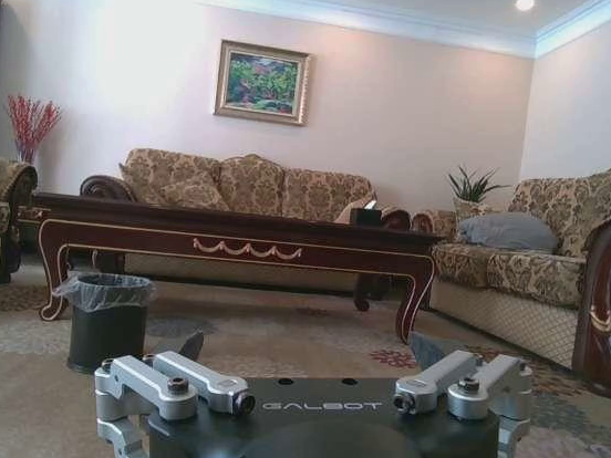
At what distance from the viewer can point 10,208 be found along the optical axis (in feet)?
7.054

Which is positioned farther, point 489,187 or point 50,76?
point 489,187

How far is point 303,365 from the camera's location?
149.4cm

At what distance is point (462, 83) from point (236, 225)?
3251 mm

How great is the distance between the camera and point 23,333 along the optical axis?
1483mm

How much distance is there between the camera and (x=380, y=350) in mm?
1796

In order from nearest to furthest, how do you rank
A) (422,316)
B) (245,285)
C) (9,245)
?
1. (9,245)
2. (422,316)
3. (245,285)

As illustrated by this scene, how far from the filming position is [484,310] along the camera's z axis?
7.319 feet

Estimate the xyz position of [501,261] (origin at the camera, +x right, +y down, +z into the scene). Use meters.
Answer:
(0.924, 0.155, 2.075)

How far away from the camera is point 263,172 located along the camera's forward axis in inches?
141.43

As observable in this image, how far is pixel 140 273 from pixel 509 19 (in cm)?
384.4

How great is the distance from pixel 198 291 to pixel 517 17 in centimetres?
366.7

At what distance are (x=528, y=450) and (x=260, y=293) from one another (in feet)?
6.466

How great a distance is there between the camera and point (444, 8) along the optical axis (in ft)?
12.868

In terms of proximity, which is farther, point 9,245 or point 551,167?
point 551,167

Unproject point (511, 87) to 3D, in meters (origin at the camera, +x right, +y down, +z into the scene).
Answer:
(1.974, -1.352, 4.257)

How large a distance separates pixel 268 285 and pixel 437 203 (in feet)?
6.549

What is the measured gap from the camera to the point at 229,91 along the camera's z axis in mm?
3779

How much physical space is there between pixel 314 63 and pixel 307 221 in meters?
2.570

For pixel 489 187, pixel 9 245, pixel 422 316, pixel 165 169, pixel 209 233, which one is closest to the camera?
pixel 209 233

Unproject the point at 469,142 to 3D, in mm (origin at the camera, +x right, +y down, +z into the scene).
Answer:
(1553, -822, 4192)

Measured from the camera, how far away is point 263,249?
1.815 m

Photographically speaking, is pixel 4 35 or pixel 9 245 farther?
pixel 4 35
